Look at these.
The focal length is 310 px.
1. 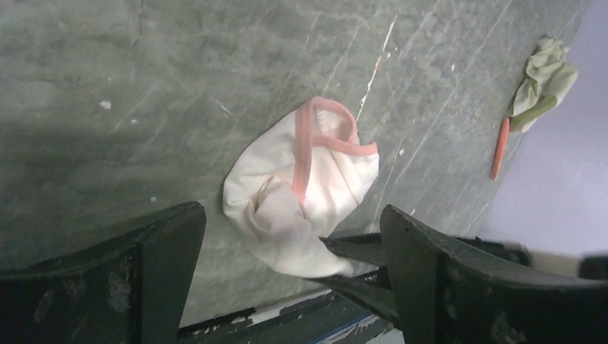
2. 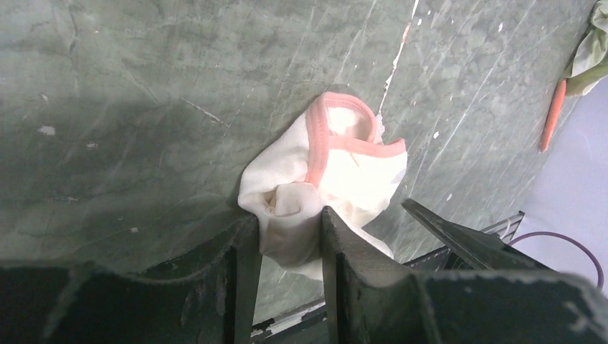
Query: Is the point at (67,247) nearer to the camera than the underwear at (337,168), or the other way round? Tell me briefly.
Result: The point at (67,247), by the look of it.
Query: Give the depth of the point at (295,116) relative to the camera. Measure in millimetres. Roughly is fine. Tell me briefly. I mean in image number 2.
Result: Estimated at 141mm.
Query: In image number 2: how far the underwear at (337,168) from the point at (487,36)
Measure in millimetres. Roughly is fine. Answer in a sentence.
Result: I get 169mm.
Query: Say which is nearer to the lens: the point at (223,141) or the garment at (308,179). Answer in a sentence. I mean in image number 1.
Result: I'd say the point at (223,141).
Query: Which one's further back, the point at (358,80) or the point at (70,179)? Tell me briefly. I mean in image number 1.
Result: The point at (358,80), I'd say.
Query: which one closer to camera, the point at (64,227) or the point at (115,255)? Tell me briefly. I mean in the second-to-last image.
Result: the point at (115,255)
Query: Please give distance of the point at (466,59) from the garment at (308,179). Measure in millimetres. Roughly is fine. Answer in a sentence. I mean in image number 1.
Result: It comes to 227mm.
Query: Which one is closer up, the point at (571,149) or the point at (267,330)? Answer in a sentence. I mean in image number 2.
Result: The point at (267,330) is the nearer one.
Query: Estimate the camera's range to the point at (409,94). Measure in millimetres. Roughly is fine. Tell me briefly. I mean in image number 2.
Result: Around 193mm.
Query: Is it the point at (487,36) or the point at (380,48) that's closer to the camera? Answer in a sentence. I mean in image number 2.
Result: That's the point at (380,48).
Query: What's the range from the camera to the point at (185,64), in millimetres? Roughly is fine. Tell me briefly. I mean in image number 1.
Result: 124mm from the camera.
